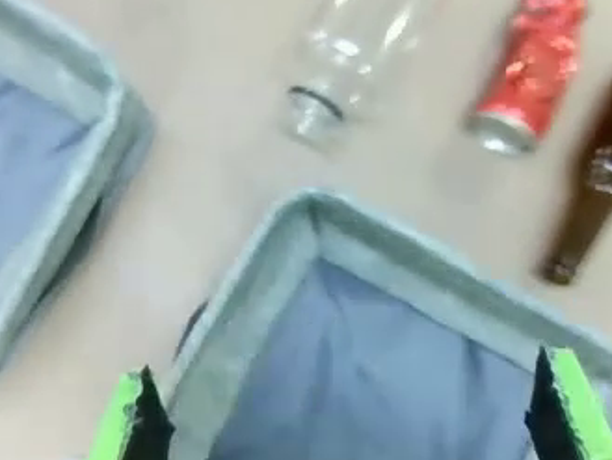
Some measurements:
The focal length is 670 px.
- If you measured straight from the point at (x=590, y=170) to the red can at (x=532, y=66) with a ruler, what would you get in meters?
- 0.09 m
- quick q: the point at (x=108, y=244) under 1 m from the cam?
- yes
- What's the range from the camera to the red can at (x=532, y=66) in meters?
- 0.45 m
